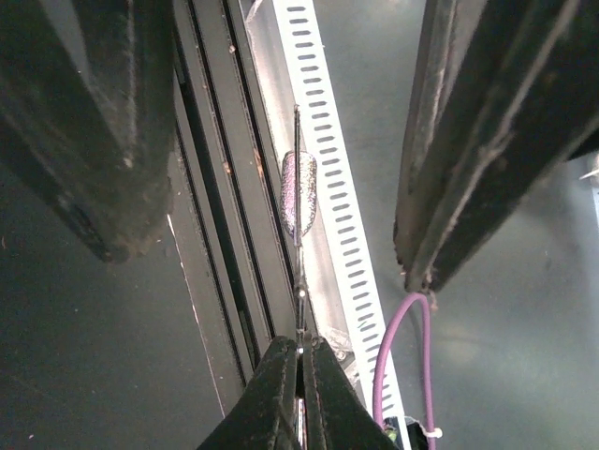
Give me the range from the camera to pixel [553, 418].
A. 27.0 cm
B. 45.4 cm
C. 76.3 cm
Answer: B. 45.4 cm
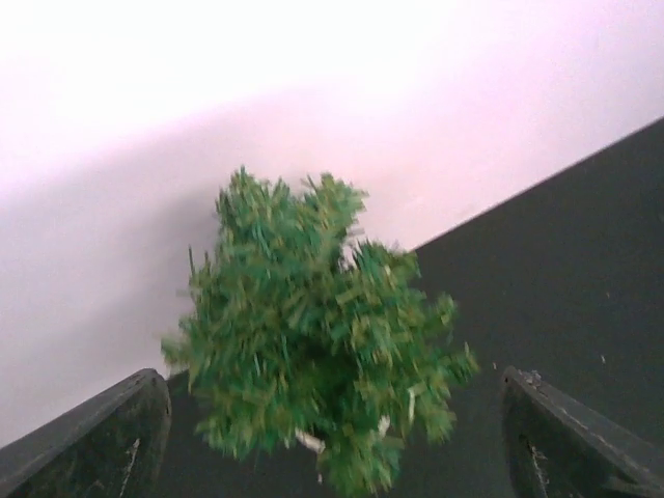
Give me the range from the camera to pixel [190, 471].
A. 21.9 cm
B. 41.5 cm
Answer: B. 41.5 cm
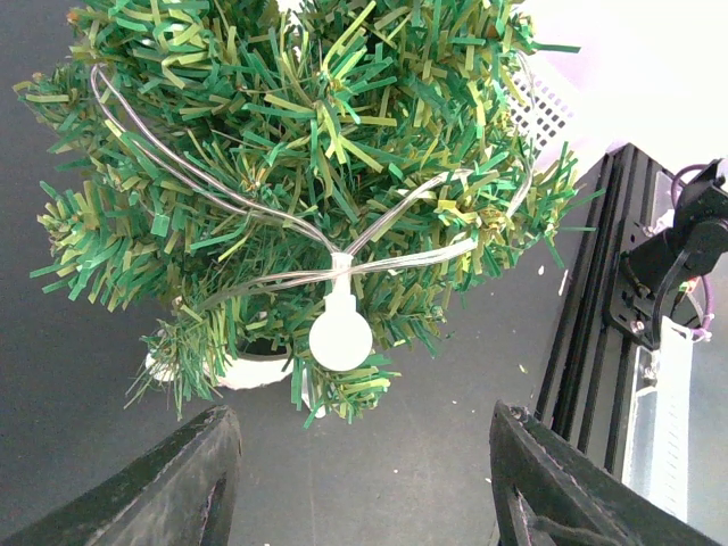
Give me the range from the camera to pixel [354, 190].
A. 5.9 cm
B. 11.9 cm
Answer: B. 11.9 cm
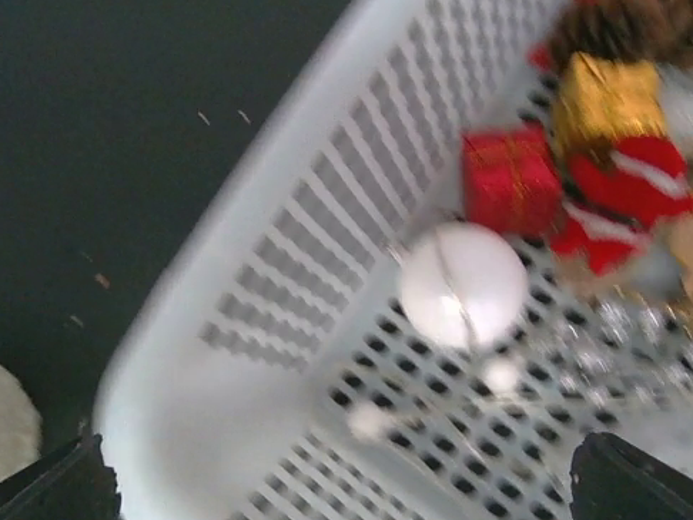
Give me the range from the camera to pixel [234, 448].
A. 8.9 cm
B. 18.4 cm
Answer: B. 18.4 cm
